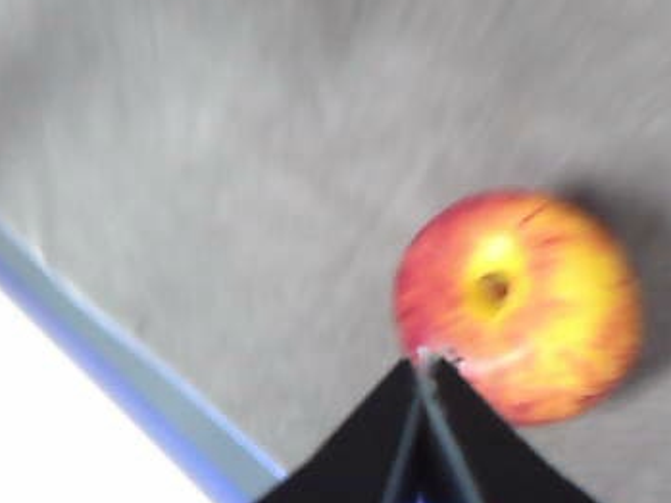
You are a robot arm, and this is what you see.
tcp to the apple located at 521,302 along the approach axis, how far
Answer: 11.3 centimetres
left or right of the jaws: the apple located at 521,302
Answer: right
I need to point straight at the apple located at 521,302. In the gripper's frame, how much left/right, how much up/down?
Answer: right by 2.8 centimetres and down by 4.5 centimetres
